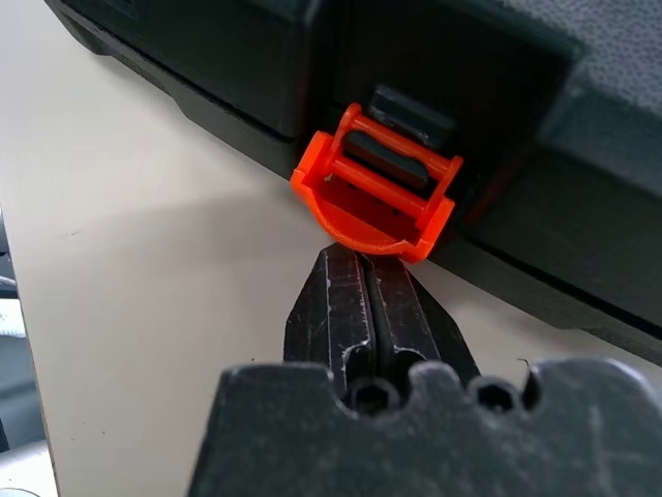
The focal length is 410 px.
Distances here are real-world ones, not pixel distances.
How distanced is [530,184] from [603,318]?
0.033 metres

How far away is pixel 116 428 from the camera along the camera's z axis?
0.093m

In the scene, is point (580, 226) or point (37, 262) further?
point (37, 262)

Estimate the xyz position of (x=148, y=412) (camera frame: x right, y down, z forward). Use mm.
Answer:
(-41, 39, 94)

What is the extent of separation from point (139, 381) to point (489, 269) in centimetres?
8.2

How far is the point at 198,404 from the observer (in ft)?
0.311

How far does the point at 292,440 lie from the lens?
0.044m

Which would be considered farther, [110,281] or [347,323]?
[110,281]

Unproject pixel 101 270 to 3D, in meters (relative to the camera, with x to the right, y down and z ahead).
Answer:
(-0.057, 0.007, 0.104)

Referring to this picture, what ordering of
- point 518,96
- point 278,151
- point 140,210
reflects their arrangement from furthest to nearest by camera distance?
point 140,210, point 278,151, point 518,96

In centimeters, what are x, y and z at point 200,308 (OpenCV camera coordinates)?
(-3.2, 1.6, 10.2)

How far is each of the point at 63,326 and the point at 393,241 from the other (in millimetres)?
82

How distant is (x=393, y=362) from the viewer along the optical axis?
0.061 meters

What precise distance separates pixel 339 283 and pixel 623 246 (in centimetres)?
4.5

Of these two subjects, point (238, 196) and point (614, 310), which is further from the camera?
point (238, 196)

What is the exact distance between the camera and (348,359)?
0.194ft

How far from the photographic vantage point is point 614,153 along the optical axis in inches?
2.21

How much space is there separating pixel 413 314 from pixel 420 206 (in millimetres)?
19

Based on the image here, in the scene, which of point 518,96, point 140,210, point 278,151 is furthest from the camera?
point 140,210

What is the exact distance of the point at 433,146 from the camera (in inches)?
2.67

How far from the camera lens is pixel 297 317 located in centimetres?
7.1

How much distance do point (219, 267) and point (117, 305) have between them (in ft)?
0.087

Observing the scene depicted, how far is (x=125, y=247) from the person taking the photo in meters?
0.107
